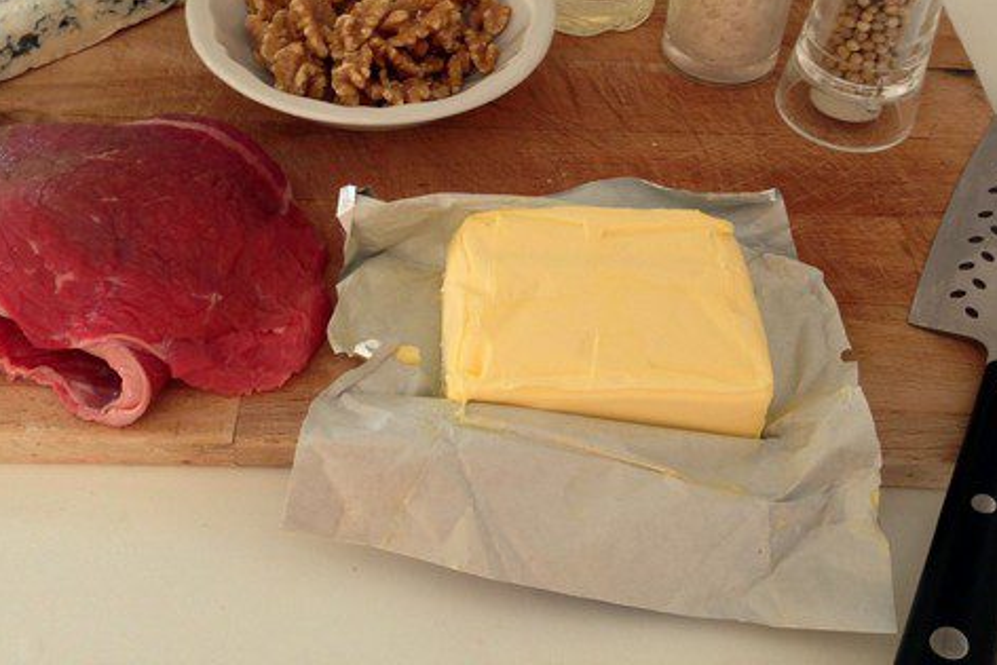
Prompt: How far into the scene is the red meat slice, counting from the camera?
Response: Depth: 60.7 cm.

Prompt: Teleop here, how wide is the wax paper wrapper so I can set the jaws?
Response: About 17.2 cm, judging by the image.

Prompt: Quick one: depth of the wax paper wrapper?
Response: It's 56.9 cm away.

